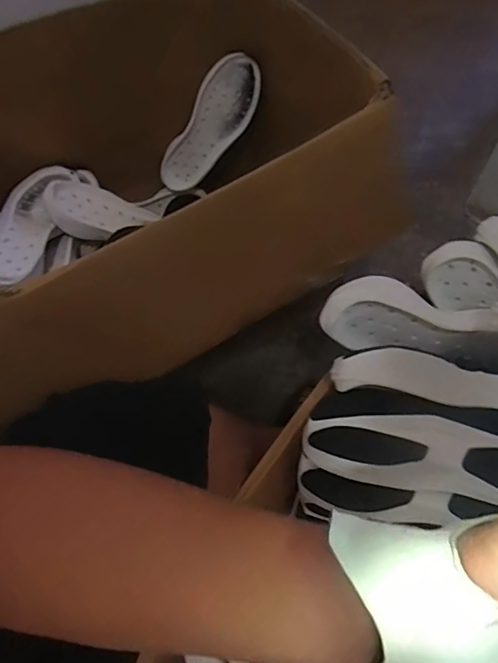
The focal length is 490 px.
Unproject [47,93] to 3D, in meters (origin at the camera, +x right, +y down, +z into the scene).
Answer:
(-0.359, -0.424, 0.869)

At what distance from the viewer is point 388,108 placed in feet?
1.805

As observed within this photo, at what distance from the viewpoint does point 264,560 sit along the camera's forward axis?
212mm

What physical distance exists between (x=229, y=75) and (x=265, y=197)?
0.484 m

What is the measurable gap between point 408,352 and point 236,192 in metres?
0.228

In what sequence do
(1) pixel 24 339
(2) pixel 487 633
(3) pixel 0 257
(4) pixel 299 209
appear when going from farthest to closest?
(3) pixel 0 257
(4) pixel 299 209
(1) pixel 24 339
(2) pixel 487 633

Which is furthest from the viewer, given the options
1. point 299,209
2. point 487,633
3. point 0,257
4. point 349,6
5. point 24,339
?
point 349,6

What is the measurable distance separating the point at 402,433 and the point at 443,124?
3.560 ft

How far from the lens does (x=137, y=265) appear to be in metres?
0.467

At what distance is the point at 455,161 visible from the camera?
1.192 metres

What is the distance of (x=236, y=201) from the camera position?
48.0 centimetres

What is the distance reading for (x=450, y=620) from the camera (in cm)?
17.7

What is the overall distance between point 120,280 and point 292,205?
0.639 ft

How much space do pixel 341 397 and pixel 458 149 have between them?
0.985 m

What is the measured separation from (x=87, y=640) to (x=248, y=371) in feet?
2.270

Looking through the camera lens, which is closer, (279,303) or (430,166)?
(279,303)

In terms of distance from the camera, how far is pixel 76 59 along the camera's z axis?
81.7 centimetres

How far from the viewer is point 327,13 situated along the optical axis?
173.8 cm

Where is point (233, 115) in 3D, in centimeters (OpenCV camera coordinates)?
(-2.9, -39.8, 89.9)

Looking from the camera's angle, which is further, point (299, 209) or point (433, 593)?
point (299, 209)

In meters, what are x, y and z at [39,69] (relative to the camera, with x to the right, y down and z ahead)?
(-0.351, -0.440, 0.819)

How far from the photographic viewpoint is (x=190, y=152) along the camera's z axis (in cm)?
96.0

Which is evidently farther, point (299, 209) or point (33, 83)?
point (33, 83)
